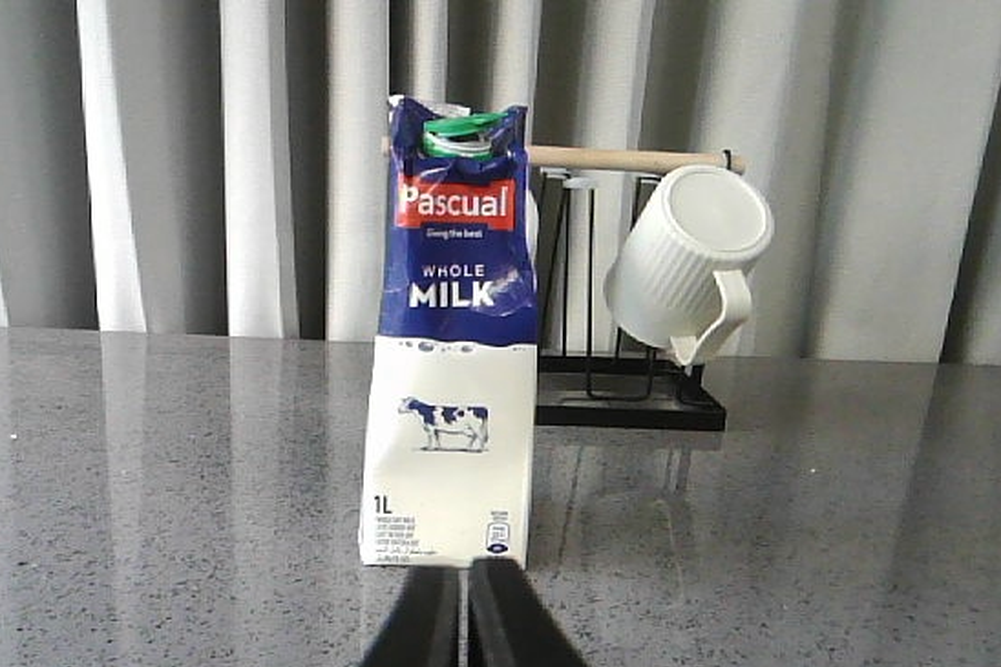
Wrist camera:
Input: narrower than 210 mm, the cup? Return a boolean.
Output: true
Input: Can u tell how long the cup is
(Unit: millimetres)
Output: roughly 117 mm
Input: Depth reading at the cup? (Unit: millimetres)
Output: roughly 549 mm
